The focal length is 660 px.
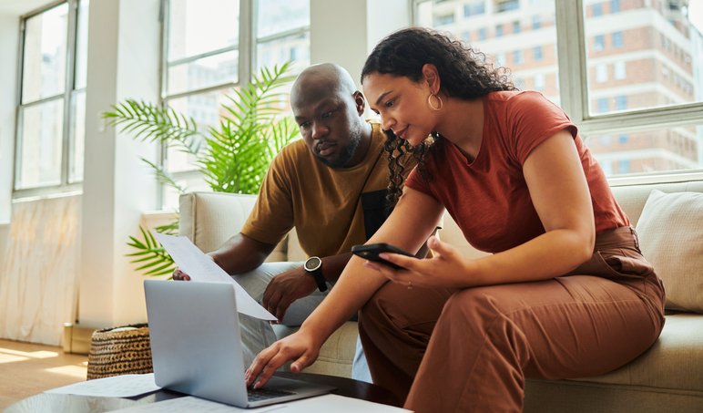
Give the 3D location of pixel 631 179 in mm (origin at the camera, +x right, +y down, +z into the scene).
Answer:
(1022, -100, 2410)

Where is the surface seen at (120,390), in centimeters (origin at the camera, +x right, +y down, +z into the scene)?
(-38, 31, 110)

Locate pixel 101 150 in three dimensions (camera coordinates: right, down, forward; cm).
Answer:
(-161, -36, 425)

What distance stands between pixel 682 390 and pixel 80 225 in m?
4.06

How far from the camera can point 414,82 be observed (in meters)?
1.29

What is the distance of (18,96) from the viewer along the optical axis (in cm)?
557

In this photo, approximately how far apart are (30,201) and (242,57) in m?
2.07

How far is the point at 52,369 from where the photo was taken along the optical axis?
349 cm

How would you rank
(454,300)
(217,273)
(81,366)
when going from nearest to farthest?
(454,300)
(217,273)
(81,366)

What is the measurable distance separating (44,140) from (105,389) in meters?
4.74

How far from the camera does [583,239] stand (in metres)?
1.07

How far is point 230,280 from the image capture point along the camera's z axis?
51.4 inches

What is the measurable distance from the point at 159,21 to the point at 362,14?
83.8 inches

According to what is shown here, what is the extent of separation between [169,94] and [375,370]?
11.6 ft

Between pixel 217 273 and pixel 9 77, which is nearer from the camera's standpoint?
pixel 217 273

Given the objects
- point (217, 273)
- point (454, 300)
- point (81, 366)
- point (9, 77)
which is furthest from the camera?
point (9, 77)

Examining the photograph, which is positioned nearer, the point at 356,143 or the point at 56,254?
the point at 356,143

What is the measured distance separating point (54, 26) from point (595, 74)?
439cm

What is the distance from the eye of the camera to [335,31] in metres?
3.11

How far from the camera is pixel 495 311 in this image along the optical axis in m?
0.94

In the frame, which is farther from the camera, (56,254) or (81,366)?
(56,254)

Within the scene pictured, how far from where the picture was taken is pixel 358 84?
9.80 ft

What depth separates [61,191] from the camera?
5059 millimetres
